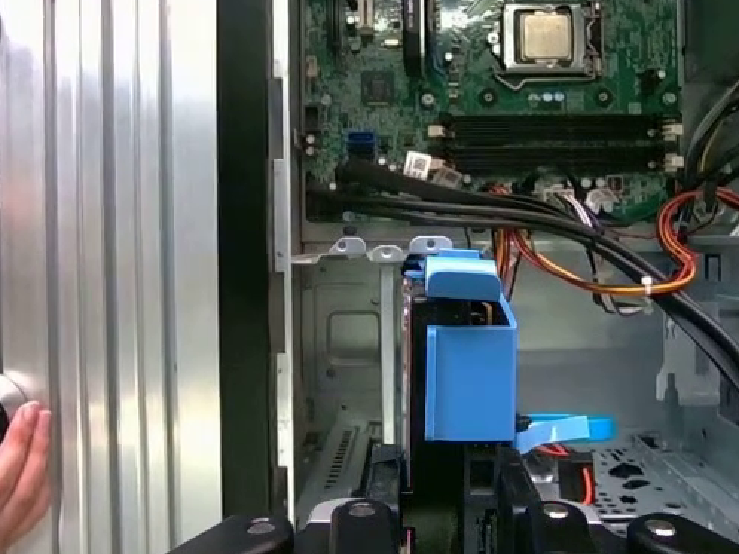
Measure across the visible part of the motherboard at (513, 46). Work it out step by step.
Physical size: about 24.4 cm
Endpoints: (305, 46), (677, 46)
Size in the image = 677 - 305 = 372 px
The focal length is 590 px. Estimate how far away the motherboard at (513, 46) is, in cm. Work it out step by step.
Distance from the camera = focal length * physical size / size in the image = 590 * 24.4 / 372 = 38.7 cm
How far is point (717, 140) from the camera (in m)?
0.387
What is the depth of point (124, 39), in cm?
39.9
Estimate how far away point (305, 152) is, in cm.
37.9
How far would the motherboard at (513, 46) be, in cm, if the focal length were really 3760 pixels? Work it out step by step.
Distance from the camera = focal length * physical size / size in the image = 3760 * 24.4 / 372 = 246.6 cm
